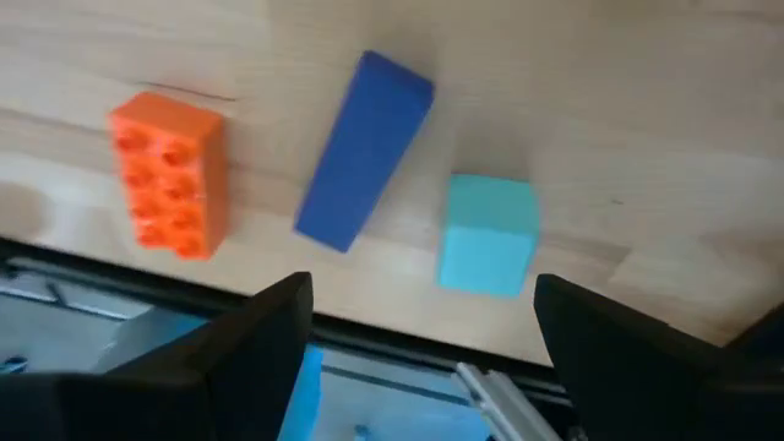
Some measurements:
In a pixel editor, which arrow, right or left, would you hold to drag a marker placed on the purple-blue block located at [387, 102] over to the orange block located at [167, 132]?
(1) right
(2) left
2
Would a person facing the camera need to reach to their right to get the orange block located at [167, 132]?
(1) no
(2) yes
2
